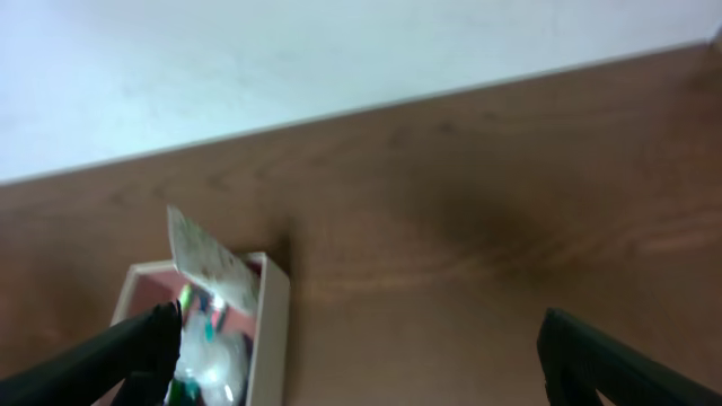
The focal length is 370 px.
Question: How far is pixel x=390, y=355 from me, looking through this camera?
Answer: About 0.448 m

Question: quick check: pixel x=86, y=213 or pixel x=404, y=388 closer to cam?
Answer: Pixel x=404, y=388

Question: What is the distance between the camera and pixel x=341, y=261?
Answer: About 0.529 m

